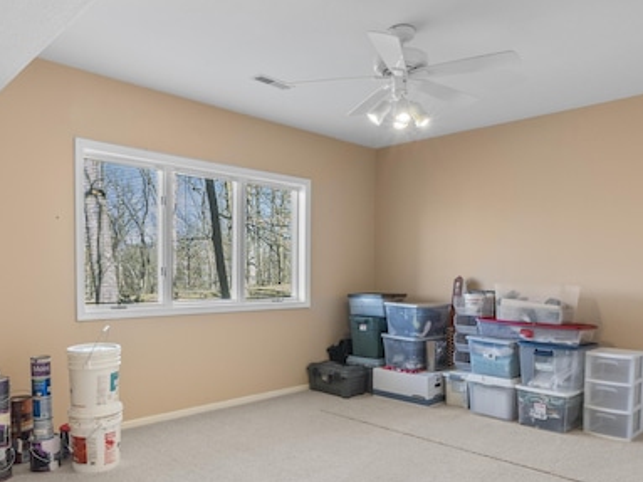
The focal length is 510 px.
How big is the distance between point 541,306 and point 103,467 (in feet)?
11.8

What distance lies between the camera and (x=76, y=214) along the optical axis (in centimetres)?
373

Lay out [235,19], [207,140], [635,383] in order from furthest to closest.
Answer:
[207,140]
[635,383]
[235,19]

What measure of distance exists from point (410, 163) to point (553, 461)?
347 cm

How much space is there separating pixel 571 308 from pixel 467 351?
988mm

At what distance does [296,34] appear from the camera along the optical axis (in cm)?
319

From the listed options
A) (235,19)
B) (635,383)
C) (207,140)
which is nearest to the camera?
(235,19)

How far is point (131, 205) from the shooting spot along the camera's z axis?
4123 mm

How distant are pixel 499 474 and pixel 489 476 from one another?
0.08m

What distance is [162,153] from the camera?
4.21 metres

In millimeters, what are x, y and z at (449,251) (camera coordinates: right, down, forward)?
(1337, 121, 5425)

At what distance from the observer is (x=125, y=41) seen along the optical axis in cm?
328

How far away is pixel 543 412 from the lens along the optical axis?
13.1 ft

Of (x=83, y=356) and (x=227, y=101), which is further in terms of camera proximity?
(x=227, y=101)

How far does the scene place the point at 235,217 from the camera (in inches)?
189

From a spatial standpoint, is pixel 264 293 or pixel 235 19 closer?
pixel 235 19

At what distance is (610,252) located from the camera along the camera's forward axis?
4.36 m

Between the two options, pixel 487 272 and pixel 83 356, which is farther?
pixel 487 272

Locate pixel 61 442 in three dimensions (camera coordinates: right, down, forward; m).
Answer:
(-1.70, 1.31, 3.18)

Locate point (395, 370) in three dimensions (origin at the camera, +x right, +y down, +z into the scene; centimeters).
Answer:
(72, 128, 497)

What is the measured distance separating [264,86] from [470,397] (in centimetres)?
319

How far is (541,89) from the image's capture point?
416cm

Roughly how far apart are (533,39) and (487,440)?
2.74m
